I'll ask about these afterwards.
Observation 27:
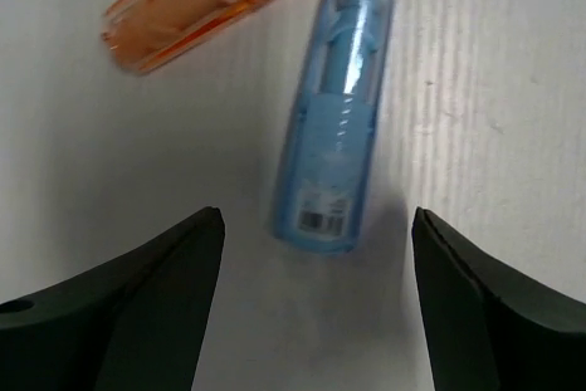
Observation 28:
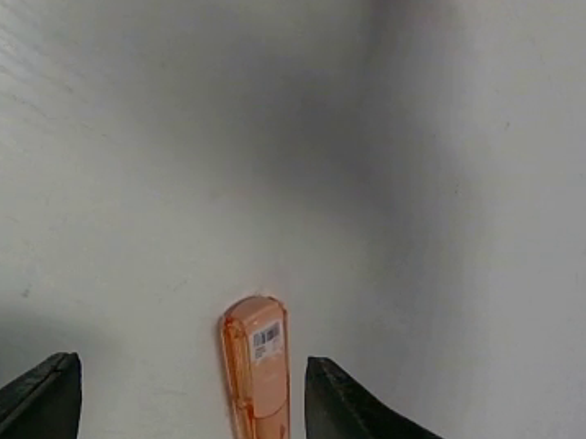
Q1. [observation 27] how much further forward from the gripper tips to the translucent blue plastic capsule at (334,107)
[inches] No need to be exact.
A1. 1 in

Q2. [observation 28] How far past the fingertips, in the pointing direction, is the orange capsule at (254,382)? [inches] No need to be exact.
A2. 2 in

